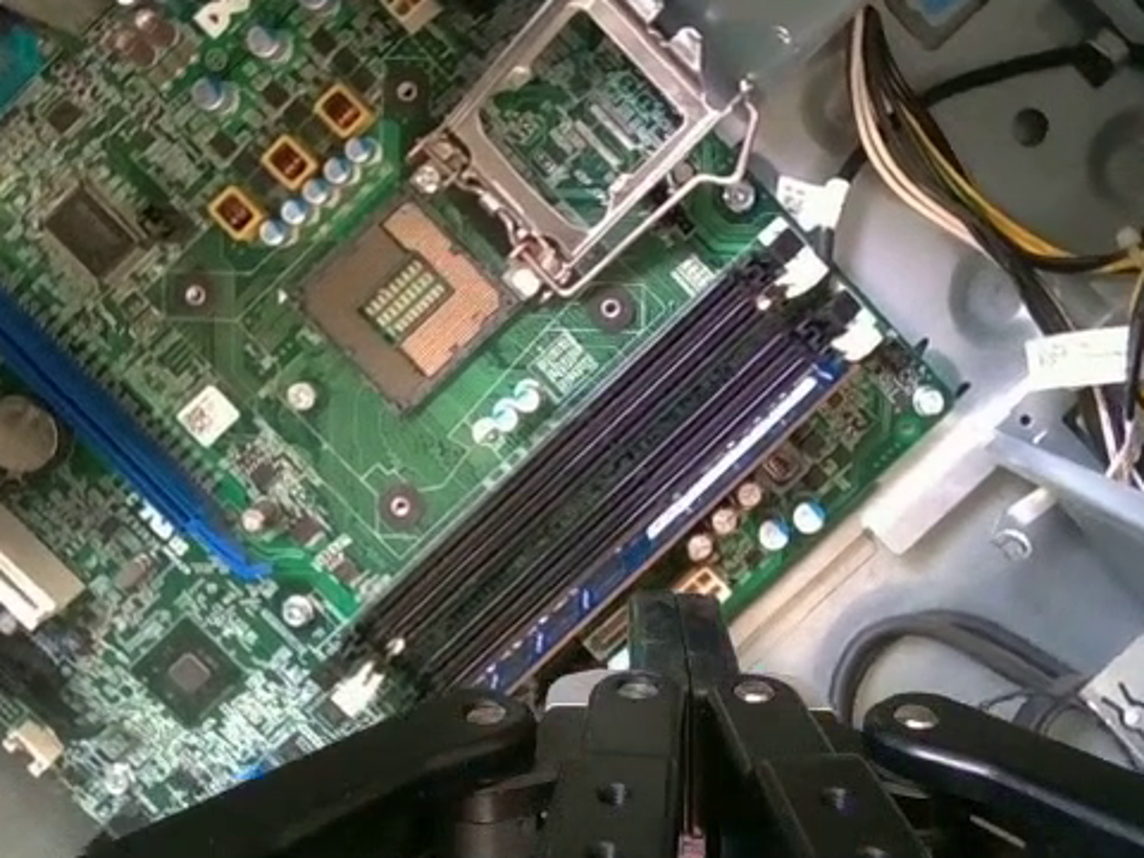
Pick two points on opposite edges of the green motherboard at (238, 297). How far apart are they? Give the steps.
Physical size ≈ 15.5 cm
Edge pixels: (6, 112), (485, 494)
Size in pixels = √((485 − 6)² + (494 − 112)²) = 613 px
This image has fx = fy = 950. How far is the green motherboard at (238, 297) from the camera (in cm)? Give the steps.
Depth = focal length × physical size ÷ size in pixels = 950 × 15.5 ÷ 613 = 24.0 cm
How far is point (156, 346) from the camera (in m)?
0.241
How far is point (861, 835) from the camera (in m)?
0.081
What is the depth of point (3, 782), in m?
0.241
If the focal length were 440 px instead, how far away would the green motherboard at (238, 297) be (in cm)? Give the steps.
Depth = focal length × physical size ÷ size in pixels = 440 × 15.5 ÷ 613 = 11.1 cm
